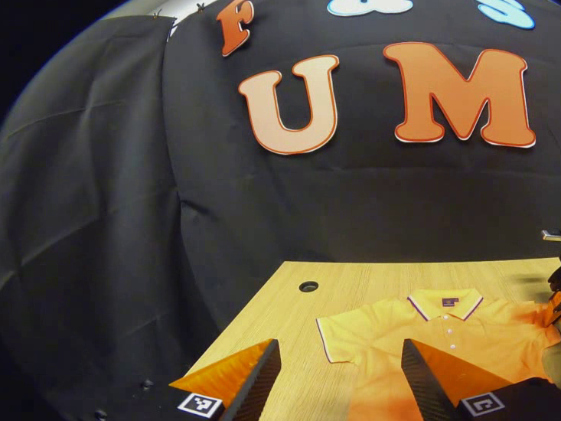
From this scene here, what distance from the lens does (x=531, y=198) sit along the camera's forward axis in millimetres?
412

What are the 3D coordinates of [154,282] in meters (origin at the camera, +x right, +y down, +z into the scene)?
(-0.449, 0.257, 0.736)

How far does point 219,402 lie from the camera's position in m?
0.066

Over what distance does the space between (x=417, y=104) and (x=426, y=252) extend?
495 millimetres

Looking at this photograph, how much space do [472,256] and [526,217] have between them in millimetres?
229

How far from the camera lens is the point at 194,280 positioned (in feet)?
2.874

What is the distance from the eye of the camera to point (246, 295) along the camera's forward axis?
0.893 meters

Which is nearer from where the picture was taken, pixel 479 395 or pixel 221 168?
pixel 479 395

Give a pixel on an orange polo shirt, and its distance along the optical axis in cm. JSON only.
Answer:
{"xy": [463, 341], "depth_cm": 30.2}

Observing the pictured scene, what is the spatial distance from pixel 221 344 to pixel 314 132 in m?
0.657

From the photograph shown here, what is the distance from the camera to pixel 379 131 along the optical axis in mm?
578

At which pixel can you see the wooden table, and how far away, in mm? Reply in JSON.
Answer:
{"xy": [278, 318], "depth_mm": 546}

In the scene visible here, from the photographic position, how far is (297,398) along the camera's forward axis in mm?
293

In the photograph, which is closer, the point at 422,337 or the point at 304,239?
the point at 422,337

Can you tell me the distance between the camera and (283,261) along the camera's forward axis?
0.866 m

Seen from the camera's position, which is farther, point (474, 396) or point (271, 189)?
point (271, 189)

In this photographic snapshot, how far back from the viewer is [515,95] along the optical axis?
1.099ft

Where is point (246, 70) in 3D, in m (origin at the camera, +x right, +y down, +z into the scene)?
(-0.145, -0.533, 0.695)

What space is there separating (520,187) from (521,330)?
439 millimetres
